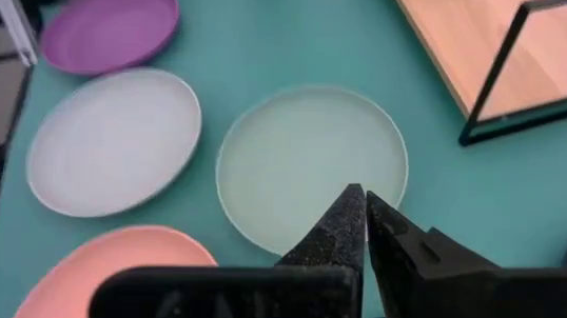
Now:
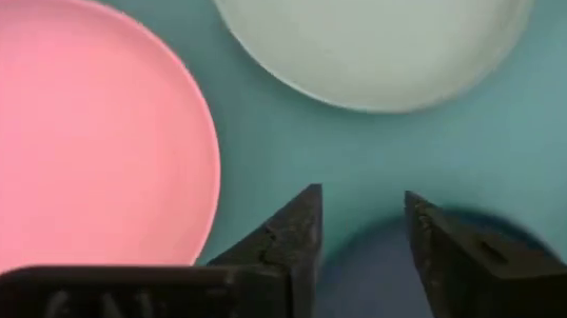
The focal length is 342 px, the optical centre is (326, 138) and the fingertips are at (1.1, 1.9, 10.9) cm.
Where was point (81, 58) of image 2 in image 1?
[143, 260]
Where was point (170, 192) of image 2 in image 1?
out of view
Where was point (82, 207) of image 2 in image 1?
out of view
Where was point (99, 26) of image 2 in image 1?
[155, 238]
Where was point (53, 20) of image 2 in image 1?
[130, 241]
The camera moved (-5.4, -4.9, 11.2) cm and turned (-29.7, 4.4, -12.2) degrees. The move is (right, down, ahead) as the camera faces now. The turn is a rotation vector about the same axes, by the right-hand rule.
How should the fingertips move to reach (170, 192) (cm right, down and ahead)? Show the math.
Match in image 1: out of view, so can't triangulate
Depth by eye ~ 20.3 cm
Right of the camera = (x - centre x) * depth / focal length = (170 - 326) * 20.3 / 342 = -9.3 cm
Down from the camera = (y - centre y) * depth / focal length = (192 - 138) * 20.3 / 342 = 3.2 cm
Offset = (right, down, depth) - fingertips = (-9.3, 3.2, 20.3) - (1.1, 1.9, 10.9) = (-10.4, 1.3, 9.4) cm
Would the fingertips close on that exact spot? no
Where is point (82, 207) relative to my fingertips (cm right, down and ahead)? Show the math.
Match in image 1: out of view, so can't triangulate
Depth by eye ~ 20.3 cm
Right of the camera ~ -14.7 cm
Down from the camera ~ 4.2 cm
Offset = (right, down, depth) - fingertips = (-14.7, 4.2, 20.3) - (1.1, 1.9, 10.9) = (-15.8, 2.3, 9.4) cm
Would the fingertips close on that exact spot? no
